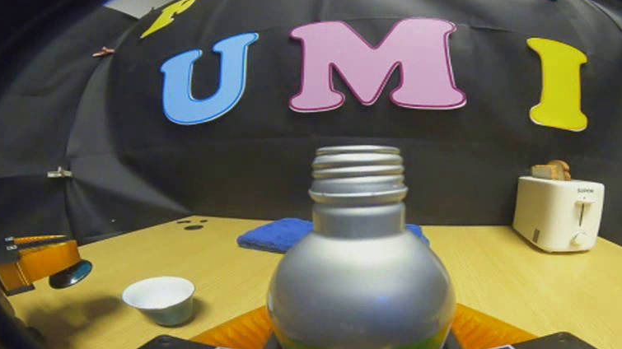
Prompt: Which object, point column 311, row 246 or point column 496, row 314, has more distance to the camera? Use a full sentence.
Response: Comparing point column 496, row 314 and point column 311, row 246, the more distant object is point column 496, row 314.

Prompt: How far off is point column 575, row 189 from whoever took this picture (m)? Use a full sentence.
Response: From where the picture was taken, point column 575, row 189 is about 0.255 meters away.

Prompt: Between point column 433, row 107 and point column 450, row 118, what's the distance (m)? Use a full sentence.
Response: The real-world distance between point column 433, row 107 and point column 450, row 118 is approximately 0.044 meters.

Prompt: Quick one: depth of point column 507, row 64 (m)? Use a full sentence.
Response: In this image, the depth of point column 507, row 64 is roughly 0.400 meters.

Prompt: What's the depth of point column 433, row 107 in this frame (m)? Use a full sentence.
Response: Looking through the camera, point column 433, row 107 is about 0.473 meters away.

Prompt: Let me check the distance from point column 311, row 246 to point column 527, row 288. Use m. Use a full sentence.
Response: Measured point to point, point column 311, row 246 and point column 527, row 288 are 0.321 meters apart.

Prompt: Tell me which of point column 527, row 288 and point column 450, row 118 sits nearer to the lens. Use a full sentence.
Response: In the depth comparison of point column 527, row 288 and point column 450, row 118, the closer one is point column 527, row 288.

Prompt: How far off is point column 507, row 64 from point column 496, row 314 (m)? Use a full sentence.
Response: Point column 507, row 64 lies at a distance from point column 496, row 314 of about 0.552 meters.

